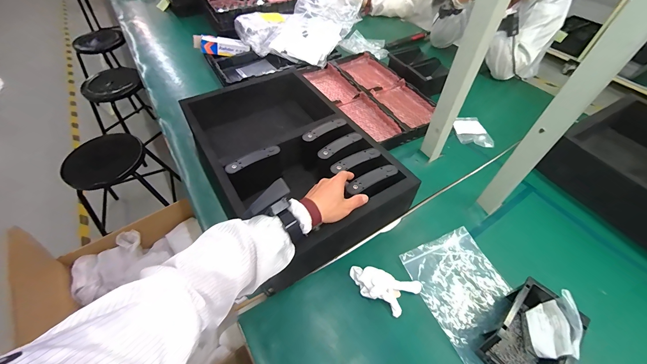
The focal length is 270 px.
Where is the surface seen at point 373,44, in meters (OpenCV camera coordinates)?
(0.229, -0.629, 1.251)

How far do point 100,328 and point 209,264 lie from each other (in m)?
0.130

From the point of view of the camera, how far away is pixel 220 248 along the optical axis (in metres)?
0.385

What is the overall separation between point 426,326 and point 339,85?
2.704 feet

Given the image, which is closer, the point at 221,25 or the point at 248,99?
the point at 248,99

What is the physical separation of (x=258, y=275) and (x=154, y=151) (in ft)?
5.976

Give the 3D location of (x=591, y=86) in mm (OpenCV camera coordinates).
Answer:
(404, -144, 412)

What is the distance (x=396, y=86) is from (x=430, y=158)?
1.244 ft

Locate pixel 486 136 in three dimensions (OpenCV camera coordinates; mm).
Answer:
(511, -143, 859)

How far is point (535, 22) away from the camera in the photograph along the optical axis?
3.173ft

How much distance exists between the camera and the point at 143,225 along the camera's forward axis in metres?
1.075

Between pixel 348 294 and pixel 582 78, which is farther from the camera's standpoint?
pixel 348 294

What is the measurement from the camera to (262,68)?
1.140 m

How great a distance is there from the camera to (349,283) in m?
0.554

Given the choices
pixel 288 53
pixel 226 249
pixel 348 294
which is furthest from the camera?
pixel 288 53

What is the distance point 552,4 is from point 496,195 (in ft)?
2.682

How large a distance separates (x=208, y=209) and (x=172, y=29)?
4.244 feet

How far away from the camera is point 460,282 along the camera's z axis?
56.9 centimetres

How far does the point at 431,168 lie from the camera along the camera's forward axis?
30.21 inches

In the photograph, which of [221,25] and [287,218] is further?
[221,25]

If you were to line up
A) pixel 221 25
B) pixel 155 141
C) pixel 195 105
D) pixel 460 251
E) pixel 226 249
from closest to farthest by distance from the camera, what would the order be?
pixel 226 249 → pixel 460 251 → pixel 195 105 → pixel 221 25 → pixel 155 141

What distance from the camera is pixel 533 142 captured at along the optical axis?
50.3cm

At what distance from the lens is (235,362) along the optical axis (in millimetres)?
759
